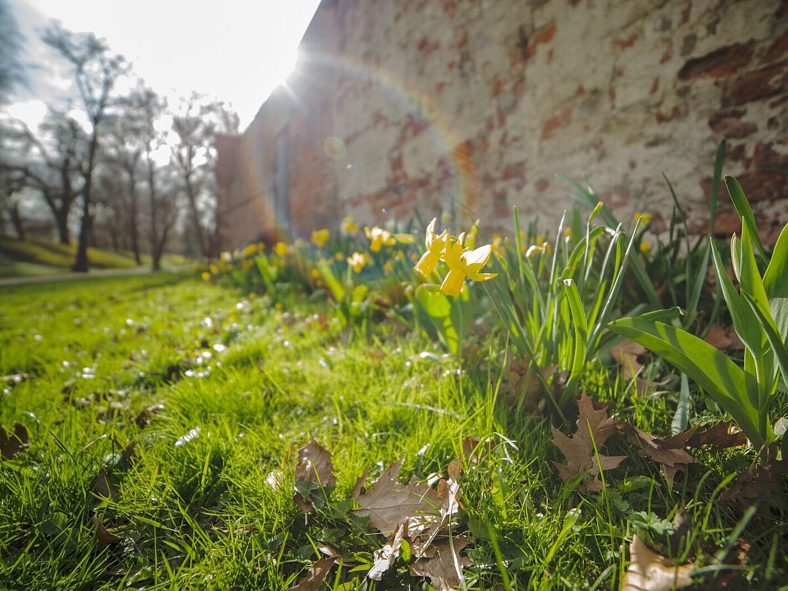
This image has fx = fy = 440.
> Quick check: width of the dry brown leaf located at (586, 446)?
I'd estimate 7.7 cm.
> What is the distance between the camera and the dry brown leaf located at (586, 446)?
I'd estimate 45.0 cm.
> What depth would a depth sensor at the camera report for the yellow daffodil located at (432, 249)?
Looks like 41.8 cm.
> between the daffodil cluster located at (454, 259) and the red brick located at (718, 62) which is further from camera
I think the red brick.
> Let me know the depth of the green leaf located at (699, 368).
Around 41.0 cm.
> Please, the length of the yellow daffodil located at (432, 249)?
Roughly 5.5 cm.
